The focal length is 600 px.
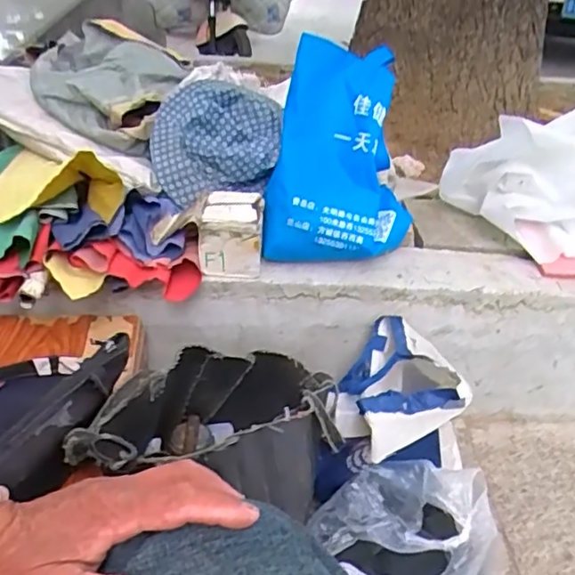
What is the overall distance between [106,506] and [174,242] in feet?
2.365

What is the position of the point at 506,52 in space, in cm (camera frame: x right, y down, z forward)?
(54.6, -58.6, 149.2)

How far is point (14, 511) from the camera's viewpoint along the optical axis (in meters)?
0.310

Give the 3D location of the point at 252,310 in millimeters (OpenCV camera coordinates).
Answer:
(-59, 38, 1006)

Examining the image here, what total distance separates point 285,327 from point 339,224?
0.201m

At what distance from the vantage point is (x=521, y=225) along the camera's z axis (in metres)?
1.066

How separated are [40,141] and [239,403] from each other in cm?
77.8

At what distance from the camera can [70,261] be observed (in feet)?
3.059

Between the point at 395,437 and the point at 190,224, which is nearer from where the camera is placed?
the point at 395,437

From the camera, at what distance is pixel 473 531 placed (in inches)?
26.37

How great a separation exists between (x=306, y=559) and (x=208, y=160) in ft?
2.694

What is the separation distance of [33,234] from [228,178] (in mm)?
336

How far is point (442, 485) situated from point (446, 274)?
390 millimetres

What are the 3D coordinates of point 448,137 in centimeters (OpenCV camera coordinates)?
(43.3, -40.4, 160.7)

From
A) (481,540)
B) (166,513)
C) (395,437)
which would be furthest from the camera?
(395,437)

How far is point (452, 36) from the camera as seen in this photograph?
1484 mm

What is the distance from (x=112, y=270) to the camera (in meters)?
0.943

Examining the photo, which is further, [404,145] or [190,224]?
[404,145]

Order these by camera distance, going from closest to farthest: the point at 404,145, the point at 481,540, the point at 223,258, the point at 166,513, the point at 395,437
the point at 166,513 → the point at 481,540 → the point at 395,437 → the point at 223,258 → the point at 404,145

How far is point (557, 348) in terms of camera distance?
1007 mm

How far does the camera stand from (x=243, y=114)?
1103 millimetres

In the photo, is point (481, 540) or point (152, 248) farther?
point (152, 248)

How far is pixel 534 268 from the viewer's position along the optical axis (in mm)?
1001
